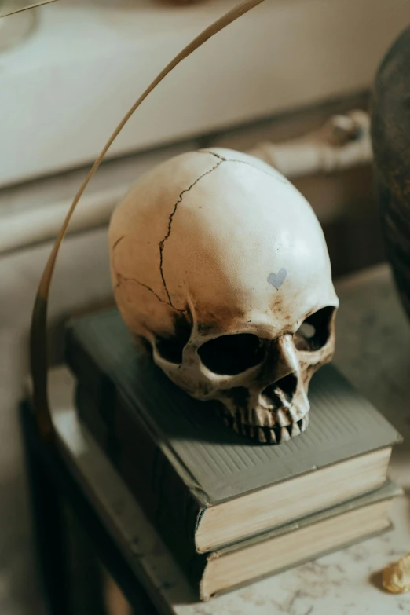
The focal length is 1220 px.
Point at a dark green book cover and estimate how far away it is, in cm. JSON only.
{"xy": [196, 434], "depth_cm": 82.0}
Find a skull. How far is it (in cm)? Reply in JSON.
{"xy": [227, 285], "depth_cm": 75.6}
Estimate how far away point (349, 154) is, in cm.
107.7
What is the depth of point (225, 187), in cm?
77.5
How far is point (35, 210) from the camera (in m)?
0.976
